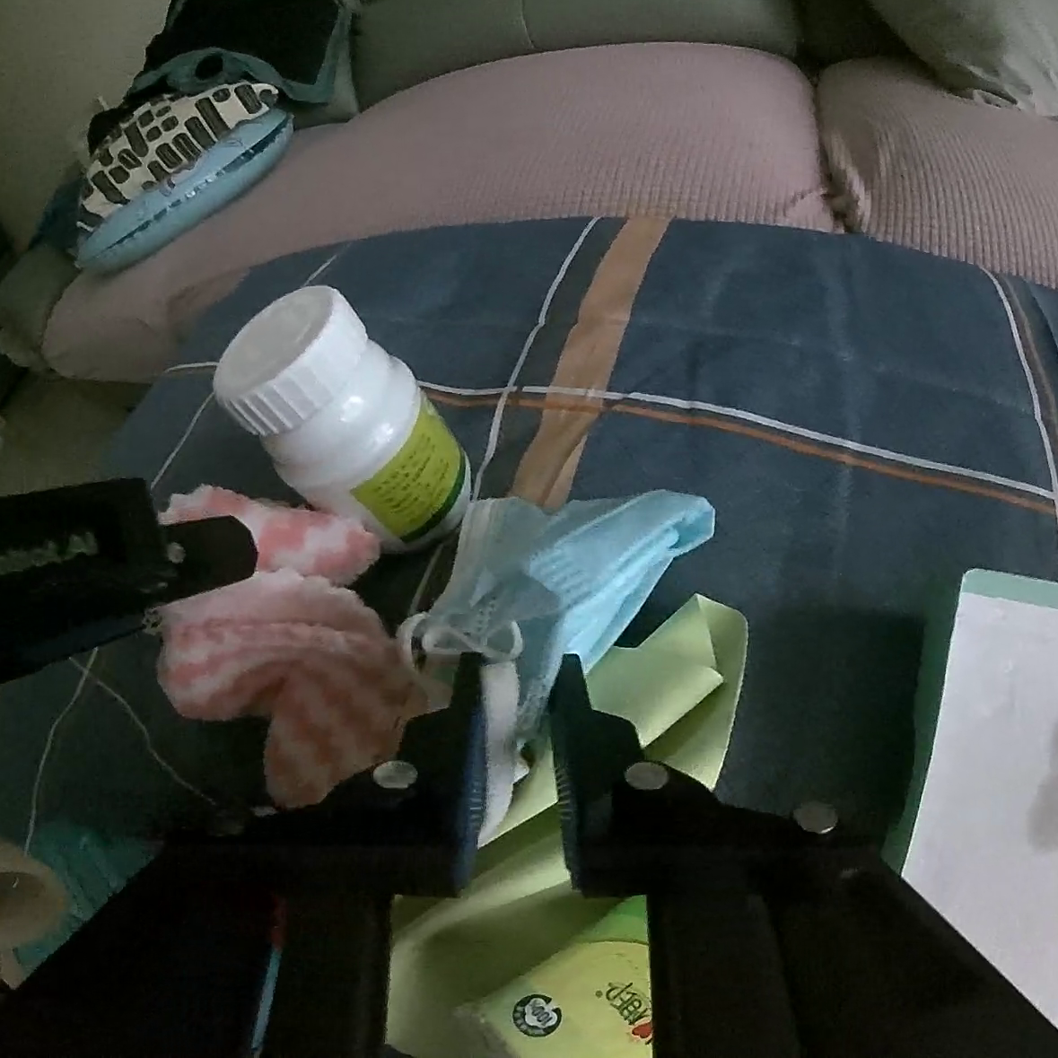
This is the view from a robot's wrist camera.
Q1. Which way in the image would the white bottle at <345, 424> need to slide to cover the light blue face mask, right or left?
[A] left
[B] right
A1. [B]

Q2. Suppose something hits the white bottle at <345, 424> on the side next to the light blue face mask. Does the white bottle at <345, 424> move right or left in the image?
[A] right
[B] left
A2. [B]

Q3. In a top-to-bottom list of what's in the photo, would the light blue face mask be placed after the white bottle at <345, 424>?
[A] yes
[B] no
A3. [A]

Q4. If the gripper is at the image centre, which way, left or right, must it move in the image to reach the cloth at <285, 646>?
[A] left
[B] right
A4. [A]

